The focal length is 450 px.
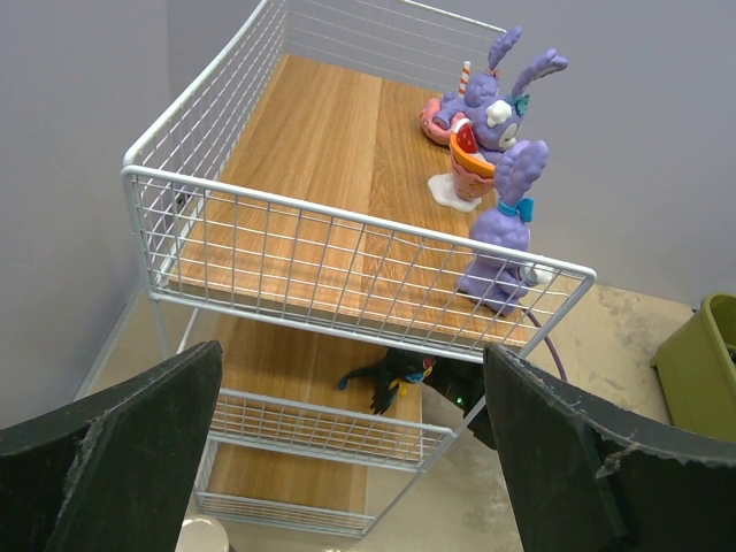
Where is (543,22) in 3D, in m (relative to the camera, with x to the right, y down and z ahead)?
(0.231, -0.355, 0.611)

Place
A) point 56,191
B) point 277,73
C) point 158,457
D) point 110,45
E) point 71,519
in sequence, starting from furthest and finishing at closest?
1. point 110,45
2. point 56,191
3. point 277,73
4. point 158,457
5. point 71,519

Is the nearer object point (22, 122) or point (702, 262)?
point (22, 122)

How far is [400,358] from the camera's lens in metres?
0.365

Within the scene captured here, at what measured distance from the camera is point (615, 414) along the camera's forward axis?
0.087m

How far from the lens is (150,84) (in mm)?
625

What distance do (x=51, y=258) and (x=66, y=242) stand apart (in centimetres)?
3.0

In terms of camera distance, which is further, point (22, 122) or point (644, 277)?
point (644, 277)

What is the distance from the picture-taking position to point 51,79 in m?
0.420

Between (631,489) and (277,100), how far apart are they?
1.162ft

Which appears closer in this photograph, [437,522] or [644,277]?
[437,522]

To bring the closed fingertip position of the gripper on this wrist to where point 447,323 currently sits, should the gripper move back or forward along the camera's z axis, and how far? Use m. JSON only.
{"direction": "forward", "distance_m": 0.092}

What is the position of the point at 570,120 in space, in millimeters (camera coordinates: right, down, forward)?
(313, -256, 713)

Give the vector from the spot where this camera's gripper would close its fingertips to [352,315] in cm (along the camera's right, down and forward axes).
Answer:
(-0.4, -0.6, 8.1)

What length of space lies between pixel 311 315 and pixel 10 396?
0.421 m

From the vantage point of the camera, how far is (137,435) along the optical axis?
0.094 metres

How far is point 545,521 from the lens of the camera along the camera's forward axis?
9.6cm

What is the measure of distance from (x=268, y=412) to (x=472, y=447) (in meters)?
0.416

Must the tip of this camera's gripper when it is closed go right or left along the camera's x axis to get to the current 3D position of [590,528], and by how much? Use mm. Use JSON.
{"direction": "right", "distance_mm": 45}

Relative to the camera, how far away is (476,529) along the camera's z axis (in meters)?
0.580

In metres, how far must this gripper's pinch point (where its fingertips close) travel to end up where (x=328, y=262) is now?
0.108

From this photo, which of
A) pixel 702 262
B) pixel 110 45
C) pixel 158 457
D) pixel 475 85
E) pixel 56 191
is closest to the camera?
pixel 158 457

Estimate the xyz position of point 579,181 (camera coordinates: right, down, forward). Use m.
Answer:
(0.363, -0.176, 0.794)

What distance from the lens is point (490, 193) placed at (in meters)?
0.323

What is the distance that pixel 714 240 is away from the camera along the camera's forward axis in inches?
34.47

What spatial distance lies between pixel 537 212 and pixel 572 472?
0.828m

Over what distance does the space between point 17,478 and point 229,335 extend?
0.344m
